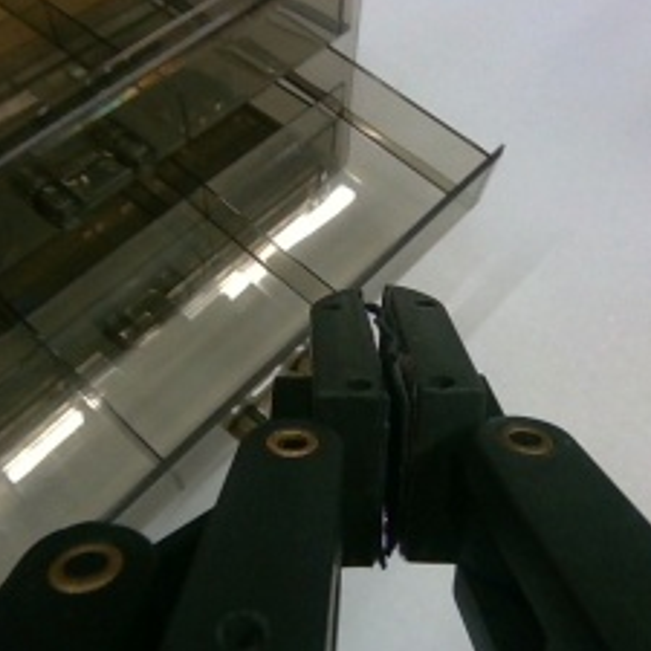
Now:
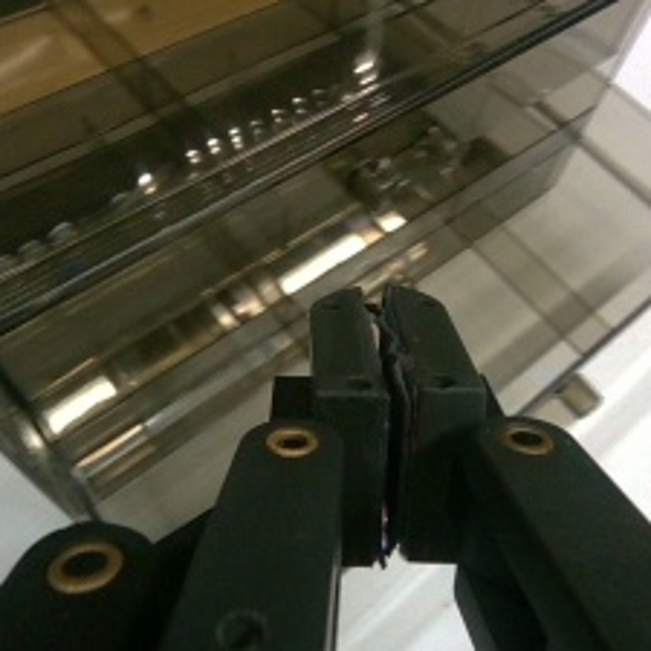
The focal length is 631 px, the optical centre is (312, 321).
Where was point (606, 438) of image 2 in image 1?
hidden
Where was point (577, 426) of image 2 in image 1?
hidden
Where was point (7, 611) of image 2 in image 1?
on the gripper
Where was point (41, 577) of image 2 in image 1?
on the gripper
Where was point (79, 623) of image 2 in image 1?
on the gripper
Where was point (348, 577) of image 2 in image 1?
hidden
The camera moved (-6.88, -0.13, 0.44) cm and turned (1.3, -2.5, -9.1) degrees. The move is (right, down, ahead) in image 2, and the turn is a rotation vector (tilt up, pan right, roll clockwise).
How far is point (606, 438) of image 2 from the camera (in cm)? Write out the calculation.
Same point in image 1: hidden, so can't triangulate
Depth by eye: about 22.3 cm
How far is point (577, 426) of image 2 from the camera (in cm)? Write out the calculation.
Same point in image 1: hidden, so can't triangulate
Depth by eye: about 22.4 cm
